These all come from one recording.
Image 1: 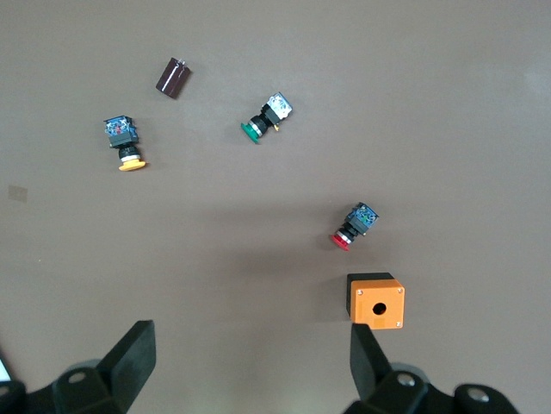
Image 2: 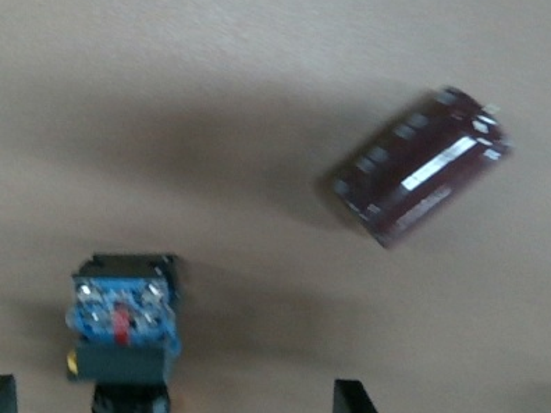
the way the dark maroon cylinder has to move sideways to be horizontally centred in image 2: left.
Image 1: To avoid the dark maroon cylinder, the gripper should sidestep right.
